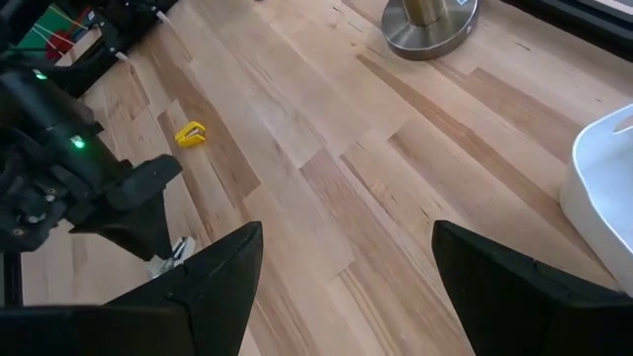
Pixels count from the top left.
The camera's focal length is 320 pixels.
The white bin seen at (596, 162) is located twenty-three centimetres from the end effector's fingertips.
